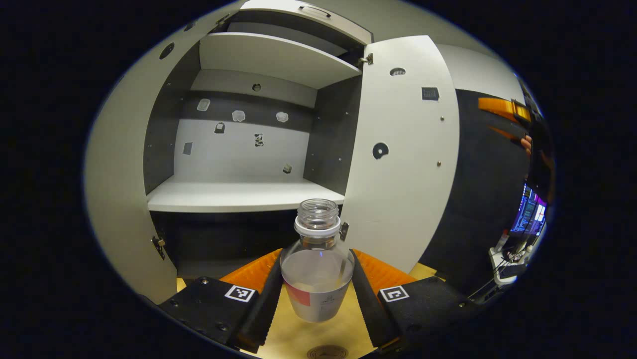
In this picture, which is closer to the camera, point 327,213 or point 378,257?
point 327,213

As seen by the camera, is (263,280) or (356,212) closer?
(263,280)

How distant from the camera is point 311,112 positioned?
0.581m

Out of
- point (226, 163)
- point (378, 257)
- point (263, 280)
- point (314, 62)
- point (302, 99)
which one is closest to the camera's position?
point (263, 280)

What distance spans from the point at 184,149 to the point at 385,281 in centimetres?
60.6

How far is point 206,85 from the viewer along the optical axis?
340mm

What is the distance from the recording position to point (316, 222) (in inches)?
3.96

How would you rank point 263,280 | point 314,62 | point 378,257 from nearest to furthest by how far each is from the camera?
point 263,280 → point 378,257 → point 314,62

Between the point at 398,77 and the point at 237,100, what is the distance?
49.5 cm

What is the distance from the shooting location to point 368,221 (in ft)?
1.076

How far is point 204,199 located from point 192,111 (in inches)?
14.84

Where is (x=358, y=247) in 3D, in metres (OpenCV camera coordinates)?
(0.097, 0.174, 0.341)

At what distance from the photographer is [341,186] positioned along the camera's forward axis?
1.425ft

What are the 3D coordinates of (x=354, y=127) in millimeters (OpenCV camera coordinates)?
(101, -169, 404)

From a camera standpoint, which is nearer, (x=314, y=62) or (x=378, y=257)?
(x=378, y=257)

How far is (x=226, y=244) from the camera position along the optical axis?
0.362m

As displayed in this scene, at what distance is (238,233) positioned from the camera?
0.428 meters

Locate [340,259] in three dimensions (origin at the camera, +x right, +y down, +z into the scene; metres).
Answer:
(0.018, 0.066, 0.106)

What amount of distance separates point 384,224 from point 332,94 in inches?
20.01

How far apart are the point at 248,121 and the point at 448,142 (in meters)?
0.559

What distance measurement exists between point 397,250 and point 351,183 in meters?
0.207

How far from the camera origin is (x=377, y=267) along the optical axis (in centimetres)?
10.2

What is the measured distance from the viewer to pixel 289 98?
0.516 m
